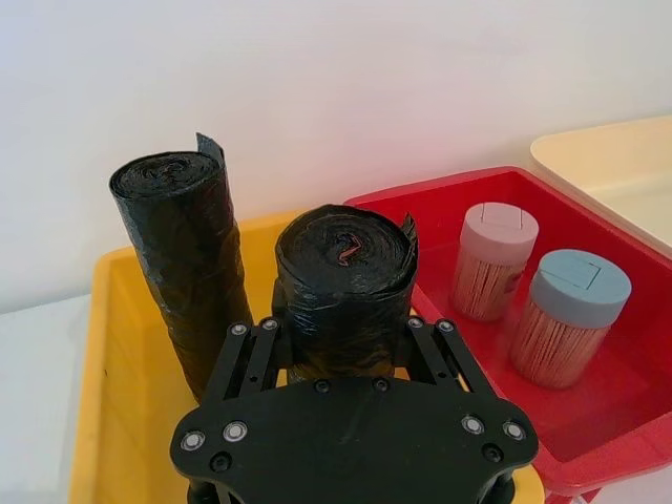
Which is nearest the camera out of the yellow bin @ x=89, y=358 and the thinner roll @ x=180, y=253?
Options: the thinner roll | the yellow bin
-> the thinner roll
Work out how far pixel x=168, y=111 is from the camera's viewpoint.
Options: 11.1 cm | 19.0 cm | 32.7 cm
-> 32.7 cm
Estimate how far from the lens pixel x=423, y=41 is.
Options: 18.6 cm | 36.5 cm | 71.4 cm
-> 36.5 cm
